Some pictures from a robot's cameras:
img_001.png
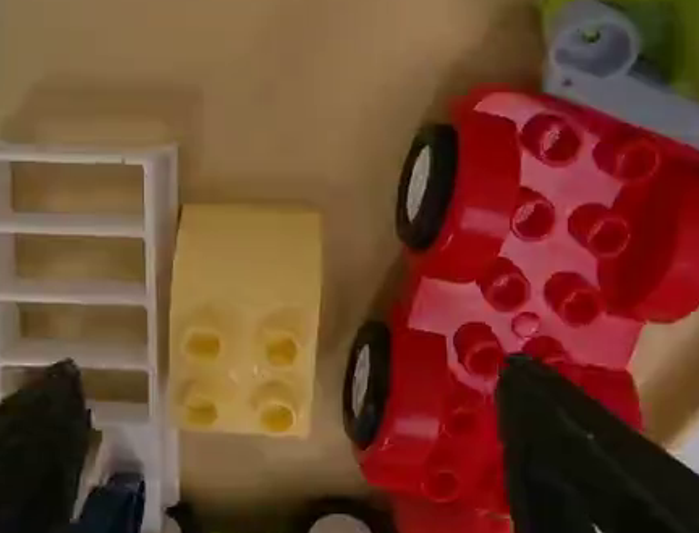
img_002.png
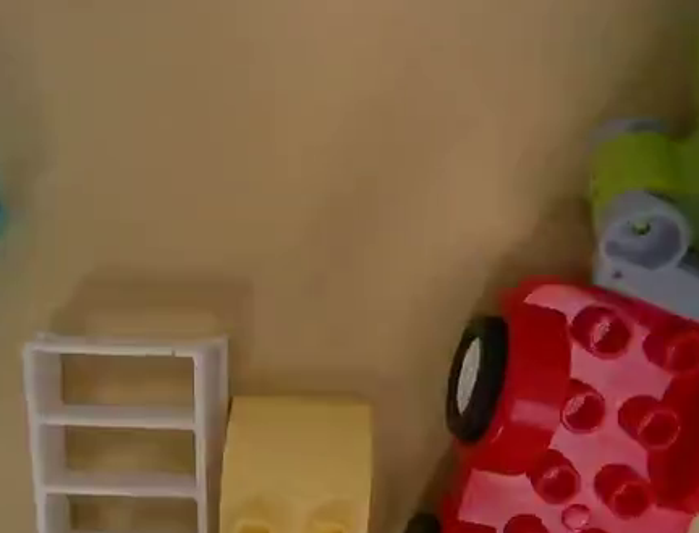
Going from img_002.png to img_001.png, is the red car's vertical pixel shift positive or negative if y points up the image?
Positive
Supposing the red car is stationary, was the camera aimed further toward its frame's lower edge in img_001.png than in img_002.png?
Yes
